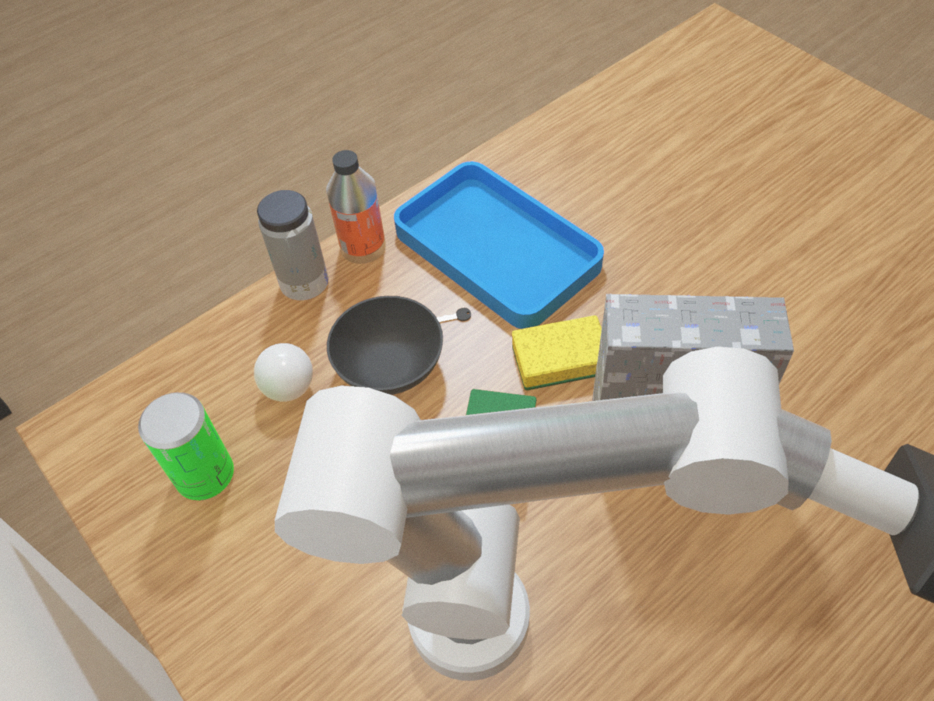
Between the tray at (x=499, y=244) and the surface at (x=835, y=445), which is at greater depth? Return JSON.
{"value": "tray at (x=499, y=244)"}
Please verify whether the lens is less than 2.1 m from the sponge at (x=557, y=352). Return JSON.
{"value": true}
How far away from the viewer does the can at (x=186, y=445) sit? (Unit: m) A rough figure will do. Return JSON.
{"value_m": 0.86}
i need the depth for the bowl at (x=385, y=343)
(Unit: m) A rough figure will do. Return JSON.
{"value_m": 1.06}
